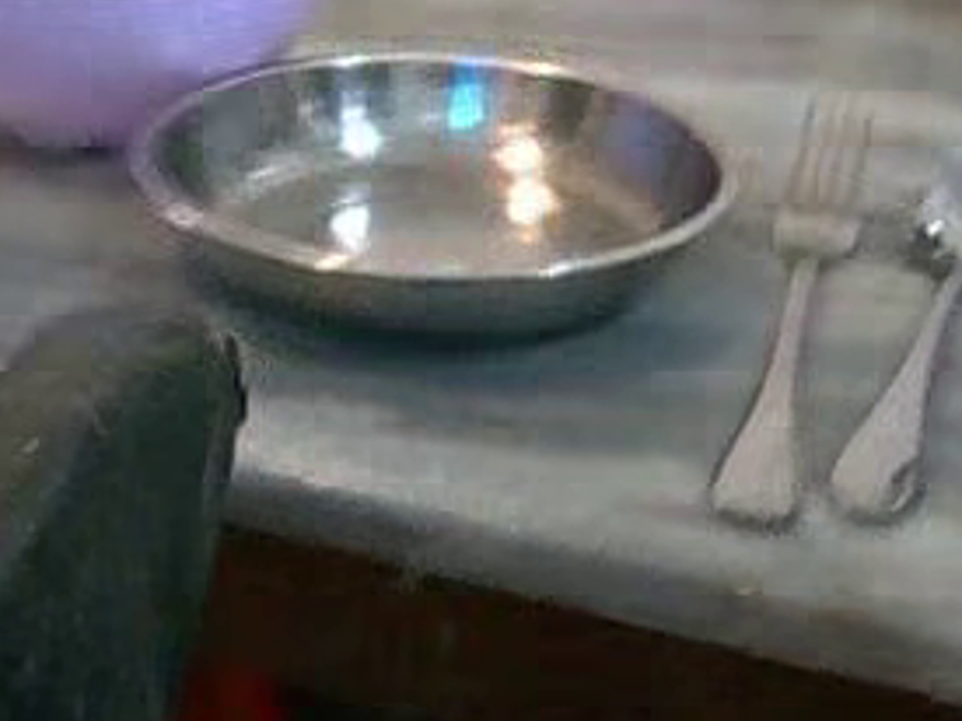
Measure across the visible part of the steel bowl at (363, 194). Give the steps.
Physical size ~ 14.7 cm
Edge pixels: (145, 194), (732, 194)
Apparent size = 732 - 145 = 587 px
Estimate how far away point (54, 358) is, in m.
0.09
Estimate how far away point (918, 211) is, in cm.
41.0
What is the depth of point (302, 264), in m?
0.33
